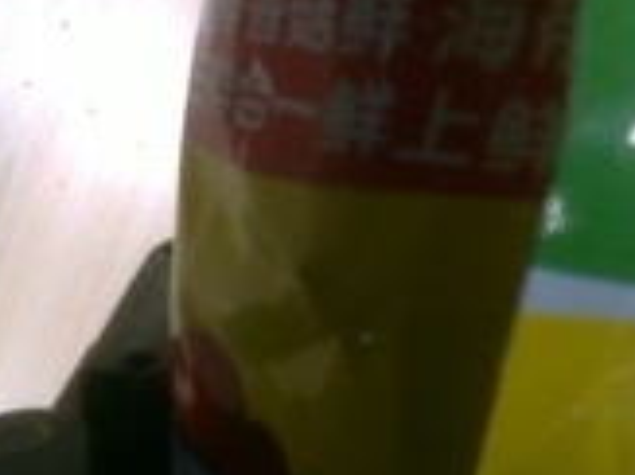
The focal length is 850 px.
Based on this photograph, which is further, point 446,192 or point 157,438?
point 157,438

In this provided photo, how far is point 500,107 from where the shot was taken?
2.10 inches

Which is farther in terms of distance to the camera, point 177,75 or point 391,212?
point 177,75

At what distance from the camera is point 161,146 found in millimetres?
389

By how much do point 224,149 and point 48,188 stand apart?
26.1cm

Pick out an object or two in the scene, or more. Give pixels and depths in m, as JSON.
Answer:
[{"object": "bag", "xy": [527, 157], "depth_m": 0.054}]

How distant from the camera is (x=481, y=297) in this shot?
0.183ft

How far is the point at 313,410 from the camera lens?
62mm

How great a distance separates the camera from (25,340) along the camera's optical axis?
33.8cm

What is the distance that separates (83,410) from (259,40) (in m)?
0.040

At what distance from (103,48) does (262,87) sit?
26.7cm

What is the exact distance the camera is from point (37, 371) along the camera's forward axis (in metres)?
0.357

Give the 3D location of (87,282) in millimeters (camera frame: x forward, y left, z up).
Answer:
(370, 99, -19)

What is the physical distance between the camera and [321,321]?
61 mm

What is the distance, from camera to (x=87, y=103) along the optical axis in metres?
0.314

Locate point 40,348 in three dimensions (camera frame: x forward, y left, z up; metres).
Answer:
(0.351, 0.114, -0.046)

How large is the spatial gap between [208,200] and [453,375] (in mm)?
24
